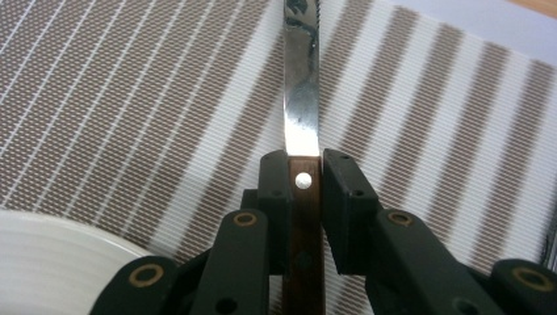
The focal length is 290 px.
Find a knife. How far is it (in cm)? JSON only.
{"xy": [302, 281], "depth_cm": 8.9}
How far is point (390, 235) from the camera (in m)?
0.065
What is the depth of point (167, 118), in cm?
12.5
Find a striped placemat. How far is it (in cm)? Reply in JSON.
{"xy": [142, 95], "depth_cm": 12.6}
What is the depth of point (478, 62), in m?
0.130
